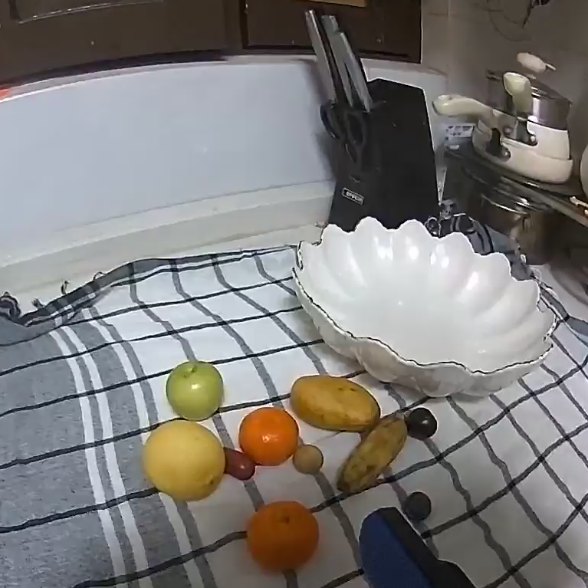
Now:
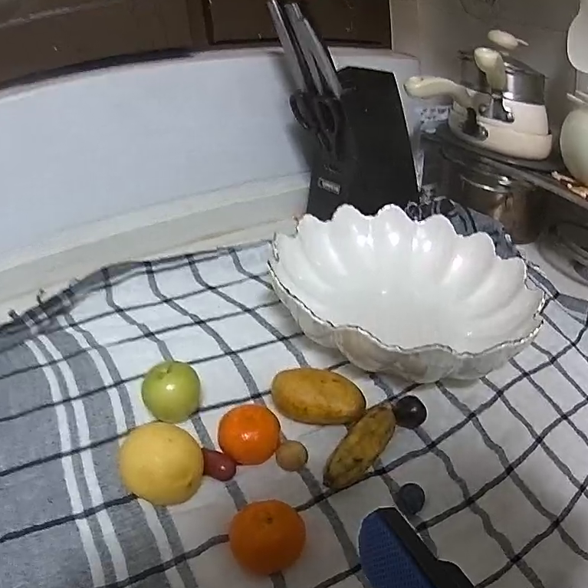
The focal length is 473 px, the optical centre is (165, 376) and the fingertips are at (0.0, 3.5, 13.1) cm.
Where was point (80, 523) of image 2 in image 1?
[102, 514]
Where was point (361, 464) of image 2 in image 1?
[373, 471]
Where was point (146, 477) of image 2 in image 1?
[169, 472]
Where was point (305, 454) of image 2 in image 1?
[321, 459]
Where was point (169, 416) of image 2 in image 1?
[191, 414]
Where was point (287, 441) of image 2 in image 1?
[304, 445]
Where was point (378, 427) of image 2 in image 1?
[391, 436]
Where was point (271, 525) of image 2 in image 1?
[287, 525]
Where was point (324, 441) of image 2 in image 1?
[339, 446]
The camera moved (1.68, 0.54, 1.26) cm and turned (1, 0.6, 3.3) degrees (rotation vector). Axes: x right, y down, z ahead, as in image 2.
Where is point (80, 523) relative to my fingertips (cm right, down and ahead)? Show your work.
Match in image 1: (102, 514)
Lens distortion: too large to triangulate
Depth ≈ 32.4 cm
Right of the camera ≈ -6.1 cm
Down from the camera ≈ 10.6 cm
Offset = (right, down, depth) − fingertips = (-6.1, 10.6, 32.4) − (0.0, 3.5, 13.1) = (-6.1, 7.1, 19.3) cm
Would closing now pinch that exact spot? no
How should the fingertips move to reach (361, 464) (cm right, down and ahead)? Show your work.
Match in image 1: (373, 471)
Lens distortion: too large to triangulate
Depth ≈ 30.5 cm
Right of the camera ≈ 13.7 cm
Down from the camera ≈ 6.1 cm
Offset = (right, down, depth) − fingertips = (13.7, 6.1, 30.5) − (0.0, 3.5, 13.1) = (13.7, 2.6, 17.4) cm
Would closing now pinch that exact spot? no
